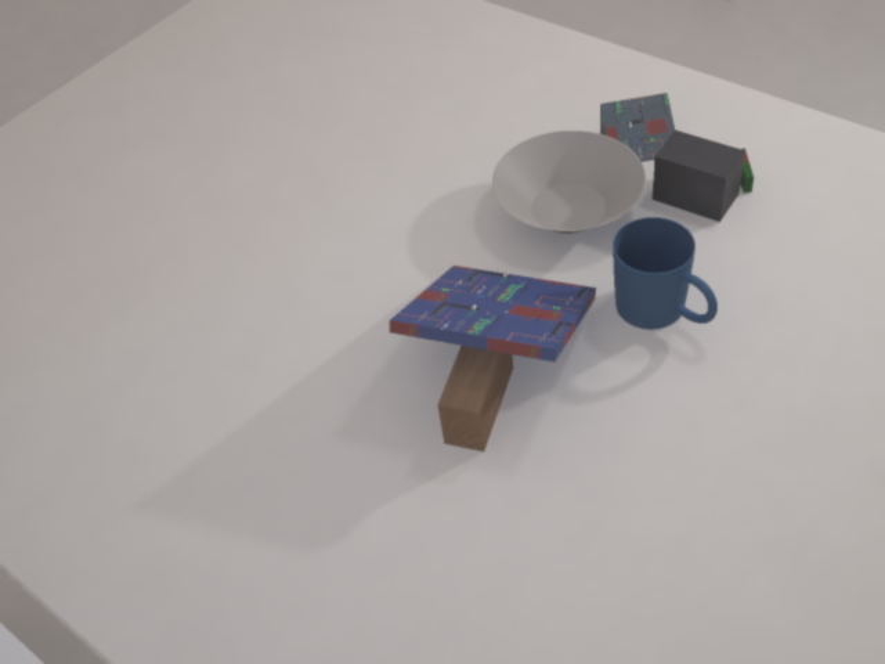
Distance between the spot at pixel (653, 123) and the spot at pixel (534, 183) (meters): 0.172
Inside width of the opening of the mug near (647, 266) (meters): 0.080
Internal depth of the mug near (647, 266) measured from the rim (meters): 0.086
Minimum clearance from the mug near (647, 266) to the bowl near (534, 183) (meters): 0.047
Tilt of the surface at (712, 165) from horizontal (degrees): 1
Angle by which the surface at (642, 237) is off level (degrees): 88
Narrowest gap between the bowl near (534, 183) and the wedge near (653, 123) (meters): 0.039
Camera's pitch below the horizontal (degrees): 48
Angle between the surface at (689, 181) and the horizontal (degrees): 90
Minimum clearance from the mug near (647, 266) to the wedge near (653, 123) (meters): 0.193
